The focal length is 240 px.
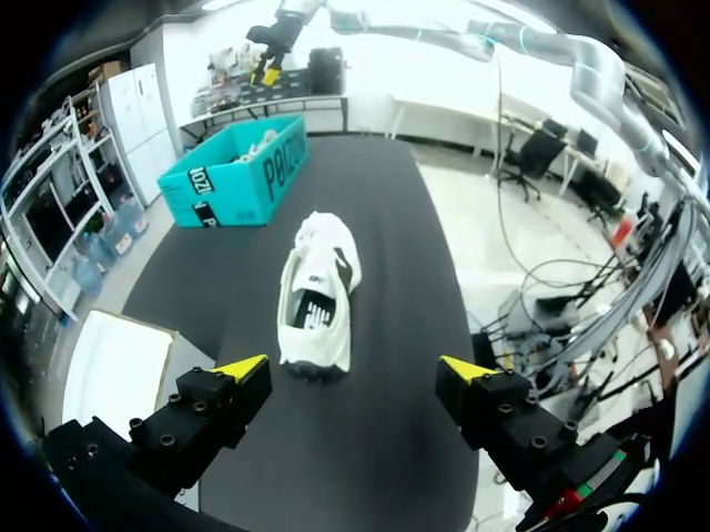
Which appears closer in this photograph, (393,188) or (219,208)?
(219,208)

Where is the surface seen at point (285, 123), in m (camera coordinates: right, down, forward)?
(-0.229, -0.490, 0.636)

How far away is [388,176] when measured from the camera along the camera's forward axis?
0.641 meters

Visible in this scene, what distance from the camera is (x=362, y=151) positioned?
0.772m

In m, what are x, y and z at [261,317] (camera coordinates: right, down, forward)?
(-0.147, 0.071, 0.342)

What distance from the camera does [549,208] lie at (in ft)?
6.791

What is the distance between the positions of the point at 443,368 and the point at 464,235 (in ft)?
5.835

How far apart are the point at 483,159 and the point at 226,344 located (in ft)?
12.214

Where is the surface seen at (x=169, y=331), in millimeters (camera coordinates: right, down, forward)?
(-227, 73, 213)

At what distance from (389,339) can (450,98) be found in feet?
10.619

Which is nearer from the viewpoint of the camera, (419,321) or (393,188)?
(419,321)

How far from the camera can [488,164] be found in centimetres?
268.5

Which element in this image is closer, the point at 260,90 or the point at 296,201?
the point at 296,201

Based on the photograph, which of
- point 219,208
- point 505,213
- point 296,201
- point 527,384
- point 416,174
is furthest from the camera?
point 505,213

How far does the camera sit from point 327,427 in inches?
9.61

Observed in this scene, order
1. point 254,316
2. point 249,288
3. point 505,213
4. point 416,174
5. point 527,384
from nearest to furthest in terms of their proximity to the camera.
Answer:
point 527,384
point 254,316
point 249,288
point 416,174
point 505,213

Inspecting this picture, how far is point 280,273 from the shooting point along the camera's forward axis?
15.76 inches

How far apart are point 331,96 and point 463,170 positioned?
1781 millimetres

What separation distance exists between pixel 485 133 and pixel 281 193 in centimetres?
342.6

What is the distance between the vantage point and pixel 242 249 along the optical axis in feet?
1.442

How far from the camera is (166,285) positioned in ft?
1.231

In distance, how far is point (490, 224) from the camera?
1.778m

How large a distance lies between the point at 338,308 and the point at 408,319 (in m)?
0.130
